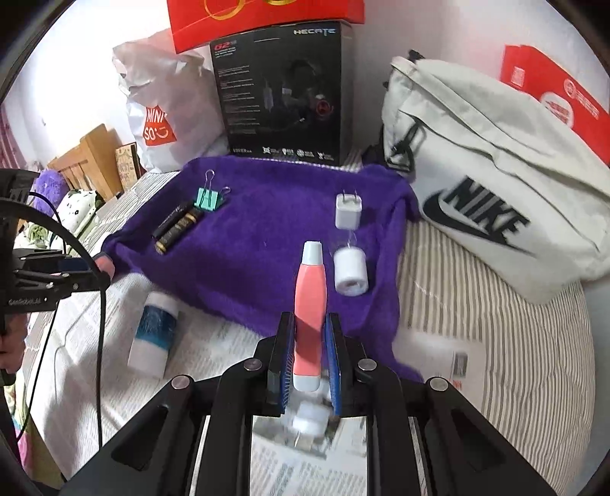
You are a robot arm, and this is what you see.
> camera to the spot at pixel column 473, row 340 distance pls
A rough figure will do.
169 mm or so.
> Give the depth of the spot at pixel column 499, row 340 relative to the camera. A rough figure will do.
The spot at pixel column 499, row 340 sits about 165 mm away.
> what depth is the spot at pixel column 305, row 267 at
A rough figure will do.
Approximately 131 mm.
> what depth is the spot at pixel column 244, row 239 at
A rough figure will do.
258 mm, roughly.
> Is distance camera to the spot at pixel column 143, row 277 smaller than 120 mm?
no
> Which has the lower depth value, the spot at pixel column 118, row 241 or the spot at pixel column 325, row 153?
The spot at pixel column 118, row 241 is closest.
> I'm wondering how far the spot at pixel column 499, row 340 is from the spot at pixel column 143, row 277. A rough figure will do.
Estimated: 404 mm.
